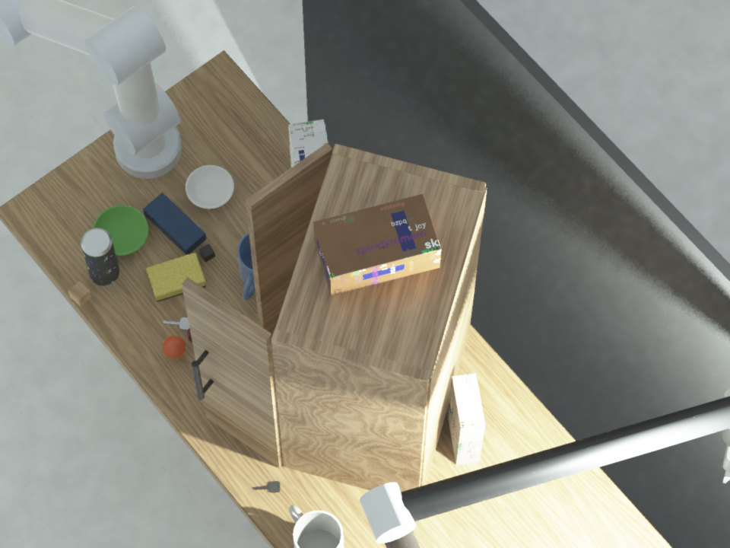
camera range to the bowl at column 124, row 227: 388 centimeters
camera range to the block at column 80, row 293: 381 centimeters
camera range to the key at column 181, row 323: 381 centimeters
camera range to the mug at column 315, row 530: 366 centimeters
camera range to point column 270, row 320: 369 centimeters
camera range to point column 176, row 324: 381 centimeters
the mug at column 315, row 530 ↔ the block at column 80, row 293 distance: 59 centimeters
